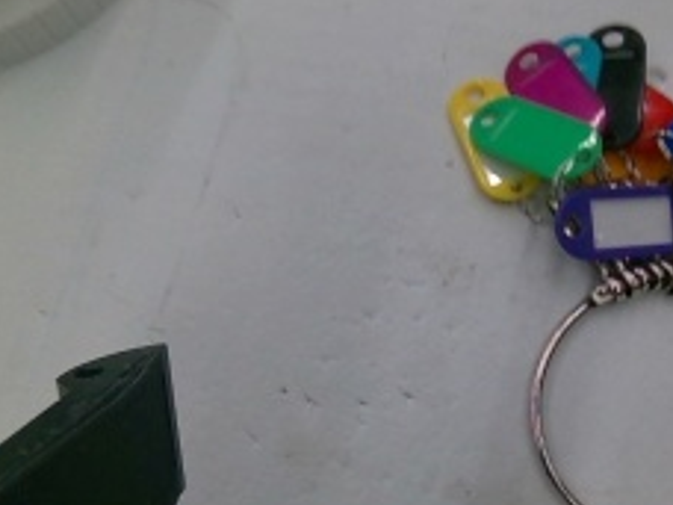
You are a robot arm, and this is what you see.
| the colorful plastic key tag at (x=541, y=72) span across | 1.9 cm |
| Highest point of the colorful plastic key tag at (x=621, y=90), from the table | 1.6 cm |
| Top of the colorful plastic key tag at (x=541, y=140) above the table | 2.0 cm |
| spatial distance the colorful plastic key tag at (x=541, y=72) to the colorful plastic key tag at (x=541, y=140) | 3.0 cm |
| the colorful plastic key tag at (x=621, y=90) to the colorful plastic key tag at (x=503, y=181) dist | 4.8 cm |
